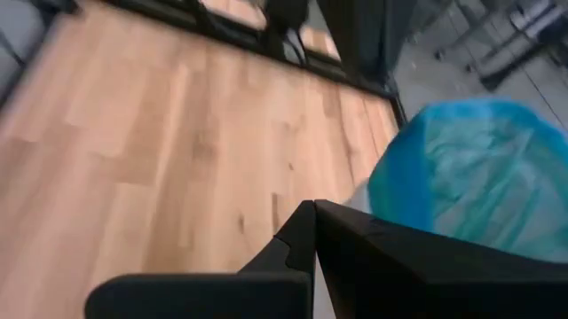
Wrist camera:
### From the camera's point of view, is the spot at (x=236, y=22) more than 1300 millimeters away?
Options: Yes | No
No

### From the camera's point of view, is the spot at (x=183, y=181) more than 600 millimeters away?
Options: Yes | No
No

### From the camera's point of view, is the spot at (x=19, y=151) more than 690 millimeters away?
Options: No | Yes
No

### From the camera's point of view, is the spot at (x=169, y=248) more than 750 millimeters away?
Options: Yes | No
No

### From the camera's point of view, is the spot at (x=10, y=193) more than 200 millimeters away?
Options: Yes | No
Yes

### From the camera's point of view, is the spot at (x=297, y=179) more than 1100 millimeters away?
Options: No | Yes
No

